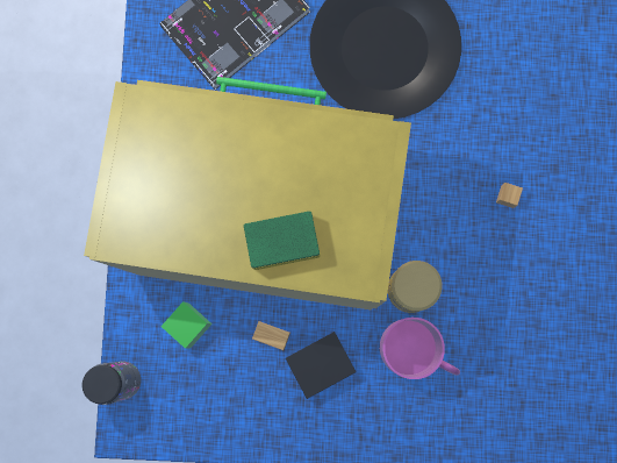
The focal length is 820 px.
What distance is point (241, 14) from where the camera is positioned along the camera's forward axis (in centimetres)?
135.7

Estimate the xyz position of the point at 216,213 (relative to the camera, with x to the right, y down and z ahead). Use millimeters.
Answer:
(-118, -23, 1061)

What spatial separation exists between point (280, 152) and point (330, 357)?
362mm

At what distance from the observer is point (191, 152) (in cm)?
107.2

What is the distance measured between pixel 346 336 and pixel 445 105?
0.41 metres

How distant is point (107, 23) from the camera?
2289 mm

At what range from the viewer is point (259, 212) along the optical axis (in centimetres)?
105.9

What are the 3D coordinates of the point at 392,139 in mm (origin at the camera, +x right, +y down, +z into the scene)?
(109, -120, 1066)

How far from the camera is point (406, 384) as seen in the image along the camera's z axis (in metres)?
1.29

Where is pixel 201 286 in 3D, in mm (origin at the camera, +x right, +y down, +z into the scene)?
(-172, 89, 1322)

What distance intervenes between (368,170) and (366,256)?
0.11m

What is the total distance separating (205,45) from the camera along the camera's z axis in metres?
1.35

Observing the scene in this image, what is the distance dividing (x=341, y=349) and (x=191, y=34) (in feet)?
1.86

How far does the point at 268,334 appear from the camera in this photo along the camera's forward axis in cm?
129.0

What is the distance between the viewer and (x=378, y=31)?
53.65 inches

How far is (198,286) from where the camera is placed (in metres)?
1.32
